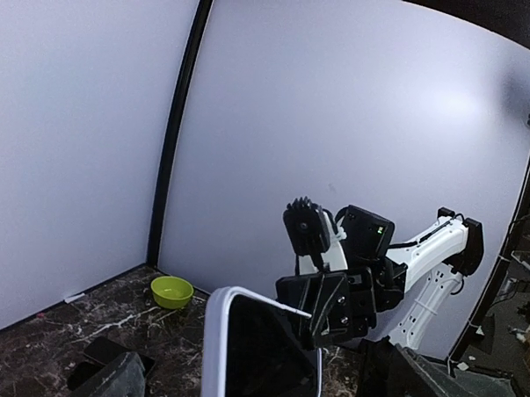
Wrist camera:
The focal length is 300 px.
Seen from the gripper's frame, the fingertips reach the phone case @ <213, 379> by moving 2.3 centimeters left, 2.5 centimeters down and 1.3 centimeters forward.
